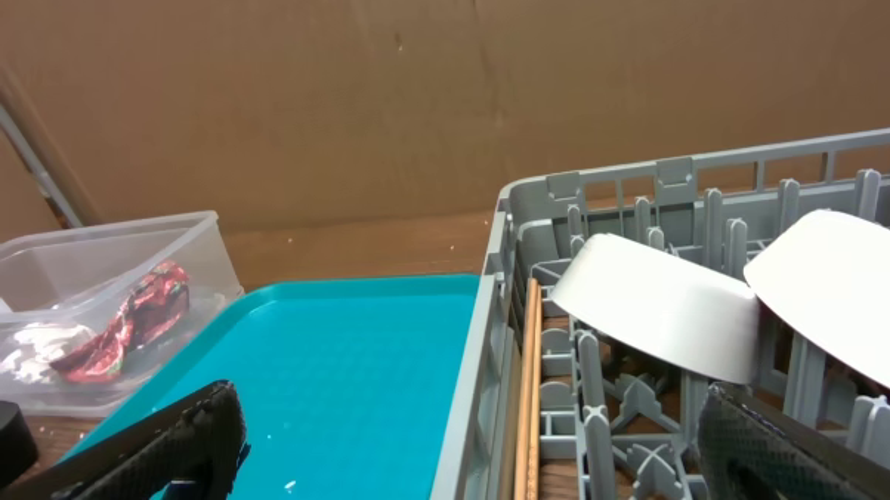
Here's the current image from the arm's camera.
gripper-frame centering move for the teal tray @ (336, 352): left: 0.120 m and down: 0.203 m
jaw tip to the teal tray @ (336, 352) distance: 0.359 m
